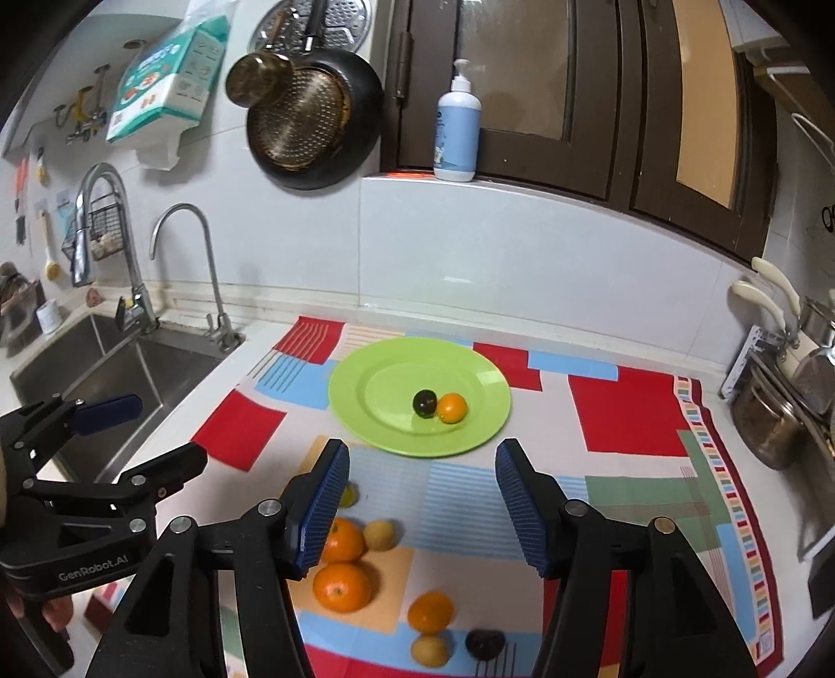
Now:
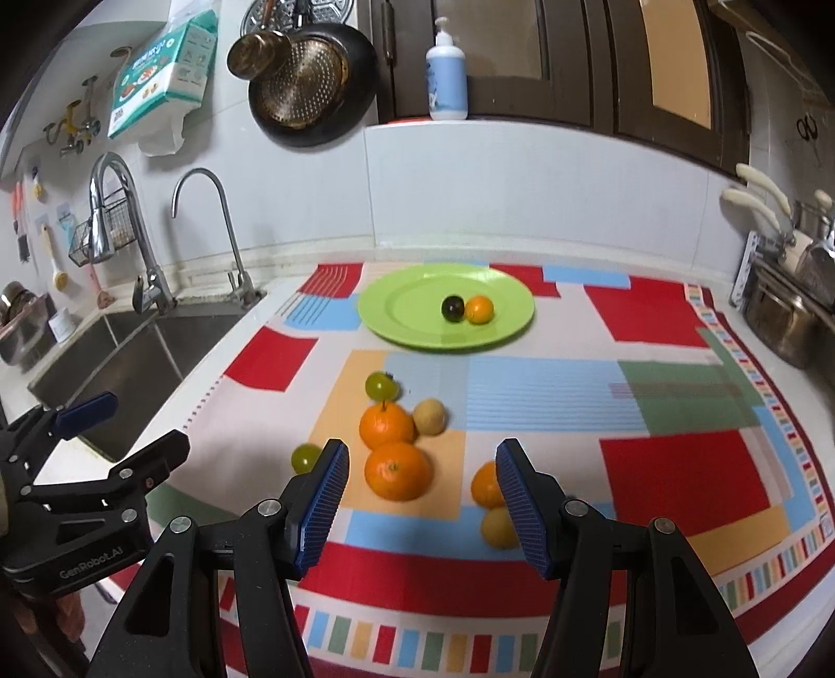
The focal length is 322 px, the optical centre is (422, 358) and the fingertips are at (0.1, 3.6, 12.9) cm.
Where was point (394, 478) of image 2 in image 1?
[337, 598]
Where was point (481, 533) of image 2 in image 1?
[411, 654]
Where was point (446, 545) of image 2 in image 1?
[382, 654]
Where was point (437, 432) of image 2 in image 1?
[386, 548]
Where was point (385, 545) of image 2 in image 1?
[327, 645]
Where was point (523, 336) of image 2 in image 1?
[493, 440]
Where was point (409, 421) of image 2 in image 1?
[360, 538]
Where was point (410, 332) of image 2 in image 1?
[377, 425]
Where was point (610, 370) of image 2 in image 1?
[576, 486]
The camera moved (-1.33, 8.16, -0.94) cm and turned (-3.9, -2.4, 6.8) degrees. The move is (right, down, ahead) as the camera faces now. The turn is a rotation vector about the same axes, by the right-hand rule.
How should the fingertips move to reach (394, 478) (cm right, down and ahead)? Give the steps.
Match in image 1: (337, 598)
Lens distortion: too large to triangulate
Depth by eye ≈ 18.6 cm
Right of the camera ≈ -1.7 cm
Down from the camera ≈ 7.3 cm
From the fingertips = (right, down, depth) − fingertips = (-1.7, 7.3, 18.6) − (0.1, 3.6, 12.9) = (-1.8, 3.7, 5.7) cm
If I closed now, would that point be between the fingertips? no
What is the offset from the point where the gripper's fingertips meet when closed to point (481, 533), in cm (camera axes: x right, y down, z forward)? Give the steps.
Match in image 1: (411, 654)
Lens distortion: too large to triangulate
Depth by eye ≈ 16.9 cm
Right of the camera ≈ 3.5 cm
Down from the camera ≈ 10.4 cm
From the fingertips = (right, down, depth) − fingertips = (3.5, 10.4, 16.9) − (0.1, 3.6, 12.9) = (3.4, 6.8, 4.0) cm
If I closed now, would that point be between the fingertips? no
